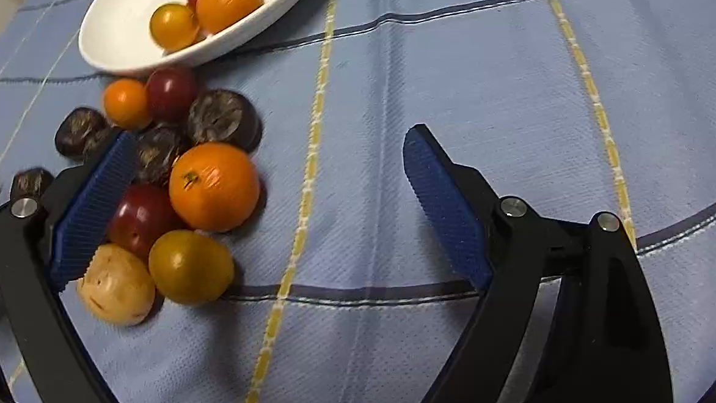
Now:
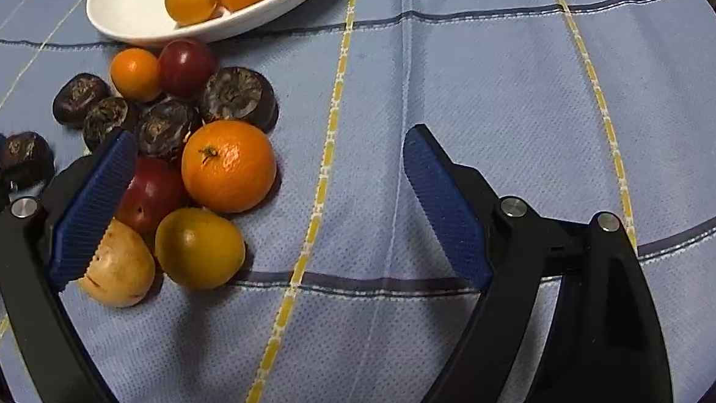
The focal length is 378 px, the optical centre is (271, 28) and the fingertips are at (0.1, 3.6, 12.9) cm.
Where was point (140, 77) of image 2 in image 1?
[130, 107]
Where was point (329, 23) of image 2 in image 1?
[309, 34]
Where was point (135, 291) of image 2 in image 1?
[136, 311]
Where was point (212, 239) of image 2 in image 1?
[202, 258]
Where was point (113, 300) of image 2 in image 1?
[118, 320]
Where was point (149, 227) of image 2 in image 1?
[143, 250]
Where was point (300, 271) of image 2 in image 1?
[287, 284]
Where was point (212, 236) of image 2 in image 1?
[202, 256]
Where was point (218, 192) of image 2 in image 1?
[203, 213]
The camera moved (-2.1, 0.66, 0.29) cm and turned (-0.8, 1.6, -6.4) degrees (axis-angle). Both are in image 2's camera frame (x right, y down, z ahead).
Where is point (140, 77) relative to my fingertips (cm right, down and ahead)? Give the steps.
Match in image 1: (130, 107)
Lens distortion: too large to triangulate
Depth by eye ≈ 22.6 cm
Right of the camera ≈ -8.2 cm
Down from the camera ≈ 3.1 cm
From the fingertips = (right, down, depth) - fingertips = (-8.2, 3.1, 22.6) - (0.1, 3.6, 12.9) = (-8.3, -0.5, 9.7) cm
Between the fingers? no
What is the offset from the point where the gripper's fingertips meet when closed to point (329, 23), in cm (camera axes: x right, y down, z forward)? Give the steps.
Match in image 1: (309, 34)
Lens distortion: small
With the camera's turn undone = (309, 34) rotated by (0.8, -1.6, 6.4) degrees = (298, 32)
Shift in x = 298 - 329 = -31 px
Pixels from centre = 298 - 271 = 27 px
Depth = (focal length * move right - pixels from centre * move ahead) / shift = (378 * (-2.1) - 27 * 0.29) / (-31) = (-793.8 - 7.83) / (-31) = -801.63 / (-31) = 25.9 cm
Right of the camera = (x - centre x) * depth / focal length = (329 - 271) * 25.9 / 378 = 4.0 cm
Down from the camera = (y - centre y) * depth / focal length = (23 - 28) * 25.9 / 378 = -0.3 cm
From the fingertips = (right, down, depth) - fingertips = (4.0, -0.3, 25.9) - (0.1, 3.6, 12.9) = (3.9, -3.9, 13.0) cm
Between the fingers? no
